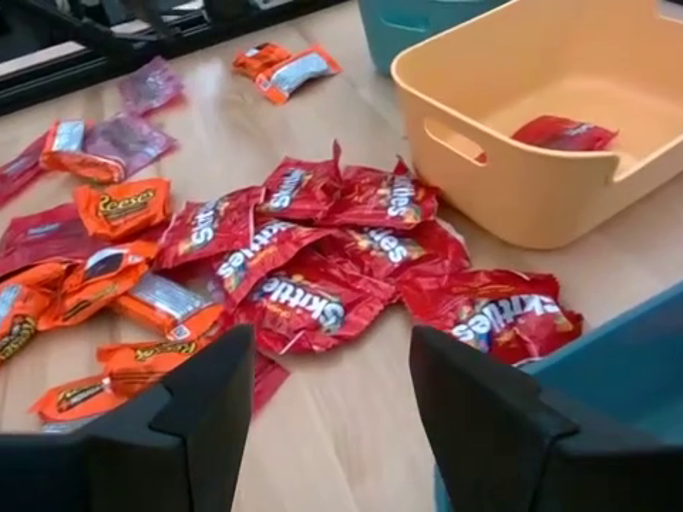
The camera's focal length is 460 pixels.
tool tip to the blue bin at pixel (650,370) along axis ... 4.8 centimeters
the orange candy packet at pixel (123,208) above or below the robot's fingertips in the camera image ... above
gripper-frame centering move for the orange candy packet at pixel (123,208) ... left by 13.5 centimeters and down by 2.9 centimeters
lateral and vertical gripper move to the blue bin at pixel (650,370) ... right by 12.2 centimeters and down by 4.2 centimeters
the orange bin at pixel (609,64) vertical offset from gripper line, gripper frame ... up by 7.1 centimeters
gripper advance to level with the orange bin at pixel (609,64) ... 27.5 centimeters
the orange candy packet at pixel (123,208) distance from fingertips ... 27.3 centimeters
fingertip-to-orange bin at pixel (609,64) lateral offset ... right by 22.6 centimeters
